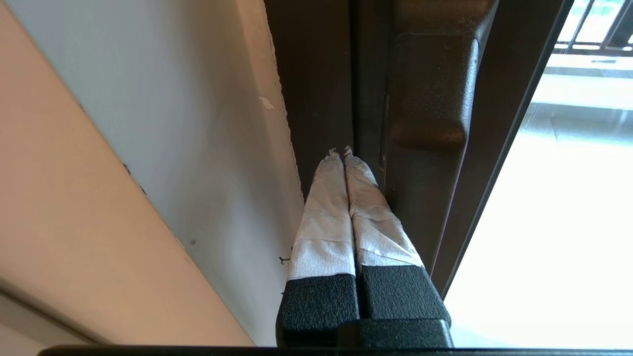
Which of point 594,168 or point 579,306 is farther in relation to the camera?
point 594,168

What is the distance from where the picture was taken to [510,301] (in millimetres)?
1070

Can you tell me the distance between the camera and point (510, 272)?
1.135 meters

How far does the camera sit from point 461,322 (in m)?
1.043

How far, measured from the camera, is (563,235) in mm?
1206

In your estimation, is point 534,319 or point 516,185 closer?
point 534,319

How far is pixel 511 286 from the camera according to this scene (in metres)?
1.101

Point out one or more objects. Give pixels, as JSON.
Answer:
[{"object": "raised handle", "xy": [430, 113]}]

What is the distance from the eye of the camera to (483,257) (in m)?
1.183

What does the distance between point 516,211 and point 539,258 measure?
0.206 m

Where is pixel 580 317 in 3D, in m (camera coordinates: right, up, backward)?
(0.827, -0.423, -1.017)

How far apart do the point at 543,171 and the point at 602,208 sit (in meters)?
0.246

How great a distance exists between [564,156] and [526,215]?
16.51 inches

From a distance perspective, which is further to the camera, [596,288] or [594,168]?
[594,168]

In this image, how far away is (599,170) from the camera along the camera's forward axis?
138.9 centimetres

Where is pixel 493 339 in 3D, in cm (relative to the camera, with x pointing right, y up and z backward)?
(54.6, -48.8, -100.4)

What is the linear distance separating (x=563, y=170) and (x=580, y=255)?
0.434 meters

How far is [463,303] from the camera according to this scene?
1.087 meters
